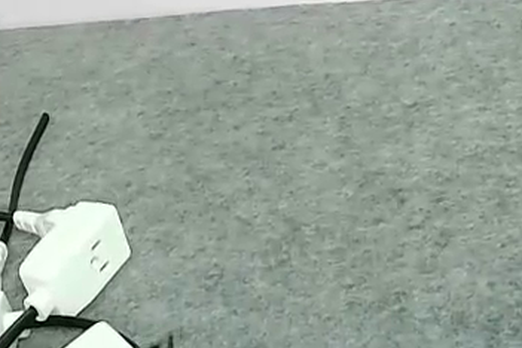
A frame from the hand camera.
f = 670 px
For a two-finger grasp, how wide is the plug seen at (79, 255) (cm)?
3.3 centimetres.
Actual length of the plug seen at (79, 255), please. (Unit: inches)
2.1 inches.
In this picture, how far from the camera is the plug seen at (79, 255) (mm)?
270 millimetres.
